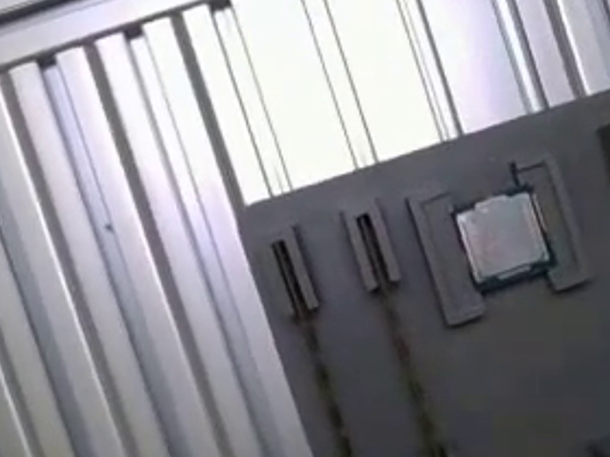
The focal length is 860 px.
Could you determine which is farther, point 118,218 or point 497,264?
point 118,218

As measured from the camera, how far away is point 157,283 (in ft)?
1.250

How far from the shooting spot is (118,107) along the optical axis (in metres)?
0.383

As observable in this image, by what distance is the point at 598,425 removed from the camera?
1.191ft

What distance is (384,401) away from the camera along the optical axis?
36.6cm

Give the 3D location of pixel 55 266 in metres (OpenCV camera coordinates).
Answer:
(-0.109, 0.017, 0.383)

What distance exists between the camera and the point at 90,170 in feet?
1.261

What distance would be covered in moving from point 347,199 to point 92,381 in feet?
0.453

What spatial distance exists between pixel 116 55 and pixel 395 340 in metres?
0.173

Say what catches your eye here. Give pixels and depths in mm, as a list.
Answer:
- grey holder [528, 405]: 364 mm

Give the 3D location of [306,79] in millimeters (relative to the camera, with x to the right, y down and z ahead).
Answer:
(1, -64, 379)

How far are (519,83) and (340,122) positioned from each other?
0.080 meters

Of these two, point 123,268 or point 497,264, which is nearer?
point 497,264

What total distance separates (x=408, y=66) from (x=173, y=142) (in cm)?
10.8

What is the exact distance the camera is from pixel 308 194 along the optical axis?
371mm

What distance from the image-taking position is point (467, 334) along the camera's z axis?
0.365 meters

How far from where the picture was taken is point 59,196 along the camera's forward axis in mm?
384
